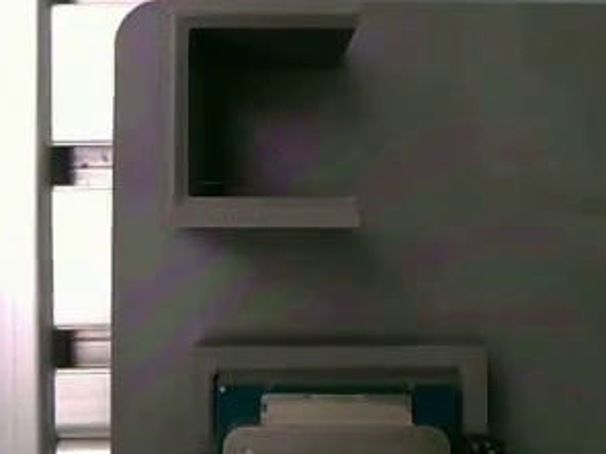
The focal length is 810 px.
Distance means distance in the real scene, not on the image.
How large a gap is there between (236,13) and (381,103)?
0.050m

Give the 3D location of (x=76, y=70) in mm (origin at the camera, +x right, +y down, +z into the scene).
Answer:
(-50, -35, 176)

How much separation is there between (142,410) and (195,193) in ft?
0.185

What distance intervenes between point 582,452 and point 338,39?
0.102 metres

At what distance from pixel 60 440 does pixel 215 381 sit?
44mm

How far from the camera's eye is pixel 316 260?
173mm

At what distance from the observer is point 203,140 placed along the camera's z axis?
155 mm

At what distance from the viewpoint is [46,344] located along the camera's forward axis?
0.178 m

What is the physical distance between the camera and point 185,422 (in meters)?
0.170

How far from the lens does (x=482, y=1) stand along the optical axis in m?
0.173

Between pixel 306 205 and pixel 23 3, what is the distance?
0.087m

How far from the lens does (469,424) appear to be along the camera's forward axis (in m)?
0.161

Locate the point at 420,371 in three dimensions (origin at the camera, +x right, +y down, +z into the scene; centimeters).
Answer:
(2.3, 2.8, 16.2)

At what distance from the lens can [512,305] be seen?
174 millimetres

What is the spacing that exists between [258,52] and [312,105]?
2.3cm

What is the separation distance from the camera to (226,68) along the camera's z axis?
0.167 m

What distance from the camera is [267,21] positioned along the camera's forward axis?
13.3cm

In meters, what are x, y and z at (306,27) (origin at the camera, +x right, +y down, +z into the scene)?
(0.000, -0.033, 0.134)
